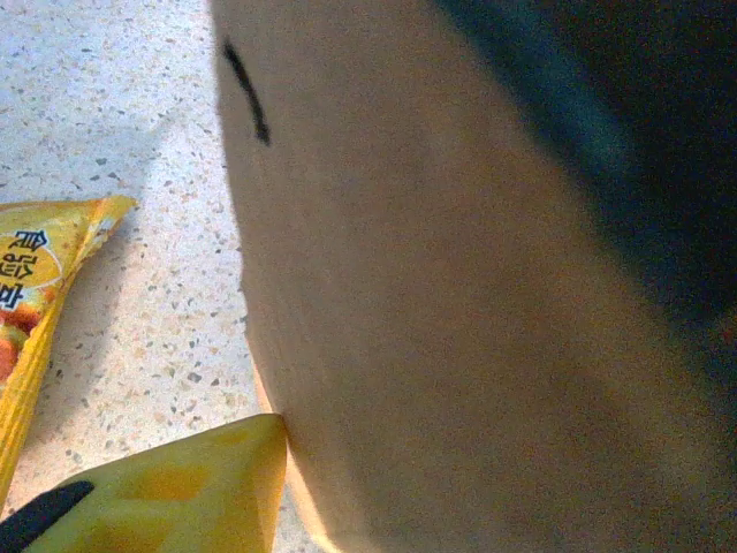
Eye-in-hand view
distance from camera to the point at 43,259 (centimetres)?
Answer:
14.8 centimetres
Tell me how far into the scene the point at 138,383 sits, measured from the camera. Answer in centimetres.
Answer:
15.8 centimetres
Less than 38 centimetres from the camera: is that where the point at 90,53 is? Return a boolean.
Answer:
true
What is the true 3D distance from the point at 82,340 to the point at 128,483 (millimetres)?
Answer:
118 millimetres
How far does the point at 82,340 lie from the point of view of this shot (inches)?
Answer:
6.3 inches
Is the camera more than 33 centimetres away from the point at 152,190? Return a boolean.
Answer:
false
